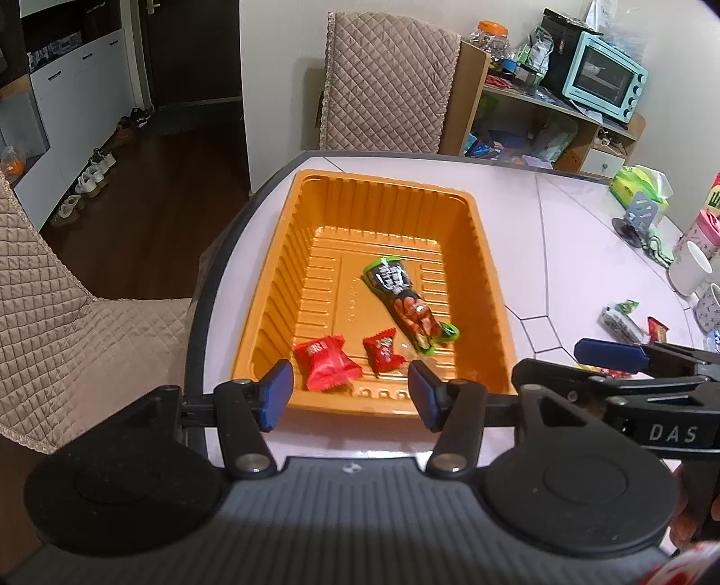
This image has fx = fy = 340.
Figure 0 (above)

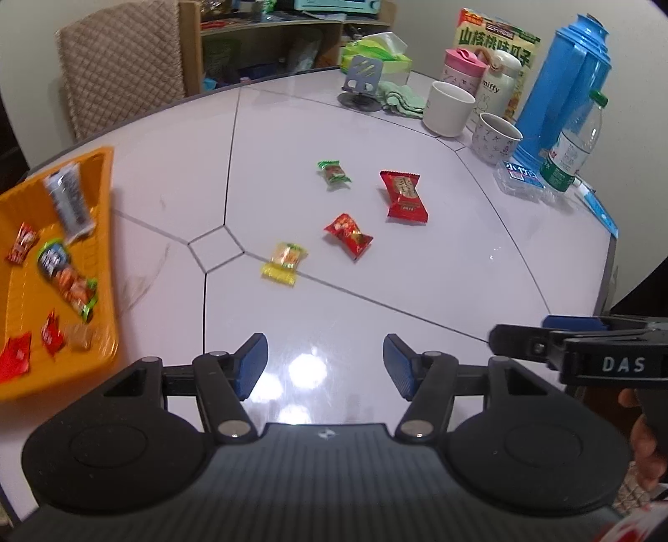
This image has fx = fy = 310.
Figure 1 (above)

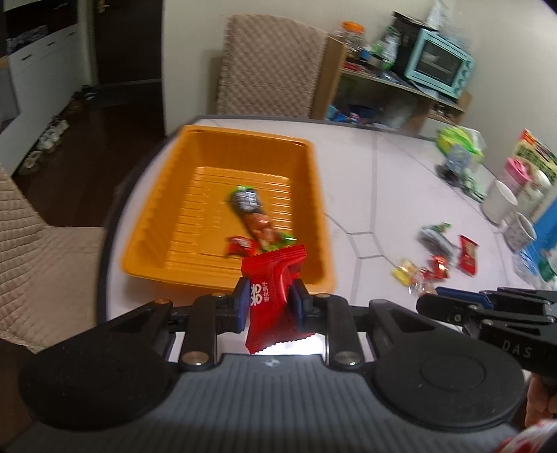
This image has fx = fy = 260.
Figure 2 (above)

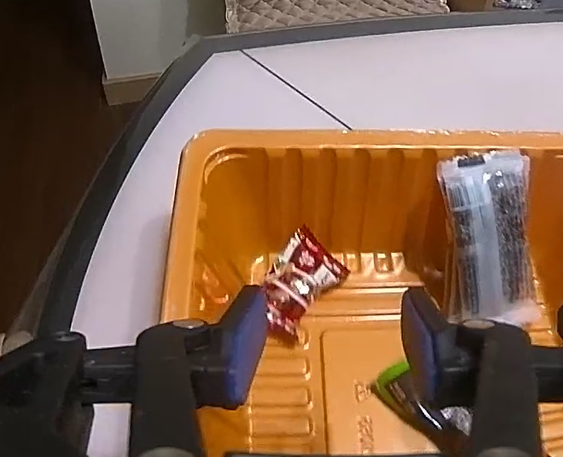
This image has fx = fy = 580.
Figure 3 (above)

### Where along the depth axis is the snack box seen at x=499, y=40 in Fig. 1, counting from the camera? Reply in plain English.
Depth: 47.8 centimetres.

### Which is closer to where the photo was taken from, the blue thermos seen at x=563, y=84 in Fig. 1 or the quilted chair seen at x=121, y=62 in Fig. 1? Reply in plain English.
It looks like the blue thermos is nearer.

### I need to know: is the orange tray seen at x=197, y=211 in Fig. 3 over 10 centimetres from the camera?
yes

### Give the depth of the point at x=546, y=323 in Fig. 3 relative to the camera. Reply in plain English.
It's roughly 27.9 centimetres from the lens.

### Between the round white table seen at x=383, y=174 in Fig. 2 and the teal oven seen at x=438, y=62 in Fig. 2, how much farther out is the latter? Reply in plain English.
By about 46.9 centimetres.

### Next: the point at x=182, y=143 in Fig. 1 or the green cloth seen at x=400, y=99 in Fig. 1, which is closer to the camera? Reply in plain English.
The point at x=182, y=143 in Fig. 1, it seems.

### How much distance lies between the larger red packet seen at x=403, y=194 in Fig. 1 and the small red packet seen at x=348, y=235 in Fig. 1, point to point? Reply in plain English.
About 9.2 centimetres apart.

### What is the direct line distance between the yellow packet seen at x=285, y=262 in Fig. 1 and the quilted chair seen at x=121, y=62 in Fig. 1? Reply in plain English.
Around 101.9 centimetres.

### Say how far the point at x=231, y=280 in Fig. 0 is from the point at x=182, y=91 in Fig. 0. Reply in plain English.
Around 284.8 centimetres, point to point.

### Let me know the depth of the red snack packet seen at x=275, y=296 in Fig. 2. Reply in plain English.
I'd say 14.6 centimetres.

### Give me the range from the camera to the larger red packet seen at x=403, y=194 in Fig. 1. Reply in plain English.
I'd estimate 34.5 centimetres.

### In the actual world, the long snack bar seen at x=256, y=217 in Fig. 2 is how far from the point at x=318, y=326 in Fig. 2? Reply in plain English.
Around 24.9 centimetres.

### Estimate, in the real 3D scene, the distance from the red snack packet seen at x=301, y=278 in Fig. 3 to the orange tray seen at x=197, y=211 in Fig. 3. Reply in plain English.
My estimate is 6.6 centimetres.

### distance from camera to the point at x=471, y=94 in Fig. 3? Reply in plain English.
Roughly 38.8 centimetres from the viewpoint.

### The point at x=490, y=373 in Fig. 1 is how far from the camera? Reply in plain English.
I'd say 8.0 centimetres.

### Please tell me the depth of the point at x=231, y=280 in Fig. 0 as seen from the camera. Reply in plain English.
About 35.4 centimetres.

